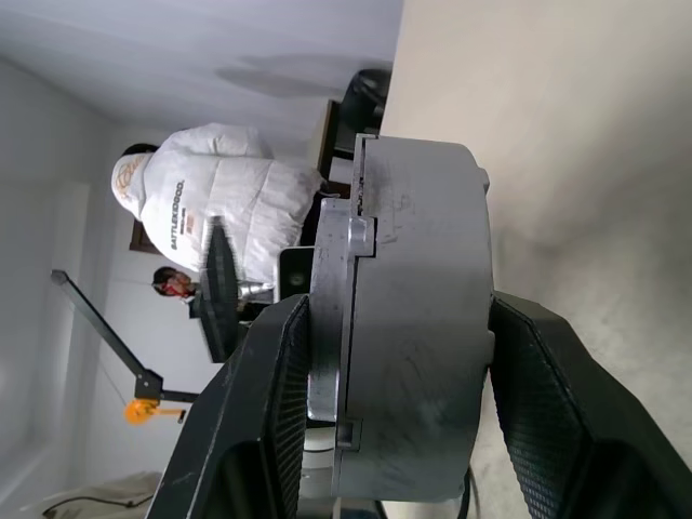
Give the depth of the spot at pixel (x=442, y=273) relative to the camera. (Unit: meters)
0.084 meters
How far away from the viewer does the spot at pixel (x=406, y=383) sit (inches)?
3.3 inches
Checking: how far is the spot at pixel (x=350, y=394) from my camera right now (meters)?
0.084 meters
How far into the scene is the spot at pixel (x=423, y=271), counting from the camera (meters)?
0.084 meters
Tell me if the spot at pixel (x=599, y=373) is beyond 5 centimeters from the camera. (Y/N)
Y
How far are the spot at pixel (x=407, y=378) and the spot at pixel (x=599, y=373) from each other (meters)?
0.033 meters
